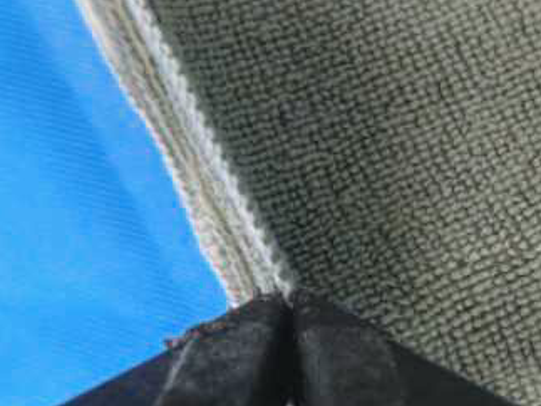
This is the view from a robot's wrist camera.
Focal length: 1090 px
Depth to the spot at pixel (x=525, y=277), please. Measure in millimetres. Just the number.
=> 193
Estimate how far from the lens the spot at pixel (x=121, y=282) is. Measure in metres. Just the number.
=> 0.240
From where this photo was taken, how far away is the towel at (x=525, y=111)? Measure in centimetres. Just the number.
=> 20.2
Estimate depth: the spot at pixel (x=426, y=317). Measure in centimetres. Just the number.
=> 19.0
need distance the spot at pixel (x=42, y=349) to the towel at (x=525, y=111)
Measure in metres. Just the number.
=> 0.119
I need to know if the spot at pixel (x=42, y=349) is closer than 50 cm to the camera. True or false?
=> true
